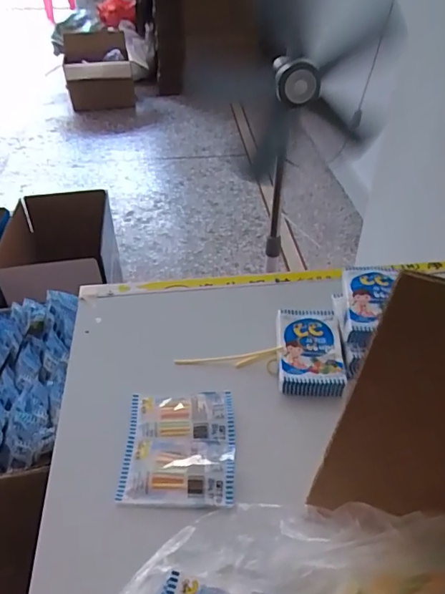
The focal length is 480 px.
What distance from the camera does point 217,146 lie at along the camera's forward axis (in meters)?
2.60

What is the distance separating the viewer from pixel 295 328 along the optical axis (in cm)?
55.4

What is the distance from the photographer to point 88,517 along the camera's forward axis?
19.86 inches

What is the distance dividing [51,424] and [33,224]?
2.906 feet

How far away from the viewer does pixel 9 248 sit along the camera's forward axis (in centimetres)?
139.5

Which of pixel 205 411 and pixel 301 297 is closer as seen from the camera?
pixel 205 411

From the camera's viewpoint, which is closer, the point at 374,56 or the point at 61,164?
the point at 374,56

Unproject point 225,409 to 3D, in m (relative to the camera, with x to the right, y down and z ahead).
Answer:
(0.003, 0.115, 0.487)

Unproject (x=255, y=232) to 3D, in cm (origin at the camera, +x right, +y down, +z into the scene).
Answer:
(13.5, -26.2, 192.8)

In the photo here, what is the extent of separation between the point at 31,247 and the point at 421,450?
132.4 cm

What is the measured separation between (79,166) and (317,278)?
6.927 feet

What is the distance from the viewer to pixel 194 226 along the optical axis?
196.9 cm

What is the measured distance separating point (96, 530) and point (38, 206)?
967mm

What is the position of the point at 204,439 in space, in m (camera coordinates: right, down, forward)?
(-0.017, 0.139, 0.463)

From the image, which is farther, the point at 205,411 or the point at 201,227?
the point at 201,227

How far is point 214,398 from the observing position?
49.9 centimetres

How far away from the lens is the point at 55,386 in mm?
620

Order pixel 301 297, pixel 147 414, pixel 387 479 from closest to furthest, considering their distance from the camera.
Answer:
pixel 387 479 < pixel 147 414 < pixel 301 297

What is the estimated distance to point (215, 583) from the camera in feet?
1.19

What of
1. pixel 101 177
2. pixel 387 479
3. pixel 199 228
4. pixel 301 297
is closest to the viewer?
pixel 387 479

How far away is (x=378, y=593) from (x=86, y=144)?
9.147 feet

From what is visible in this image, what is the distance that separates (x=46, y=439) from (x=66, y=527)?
0.327 feet

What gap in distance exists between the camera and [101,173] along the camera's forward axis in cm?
244.1
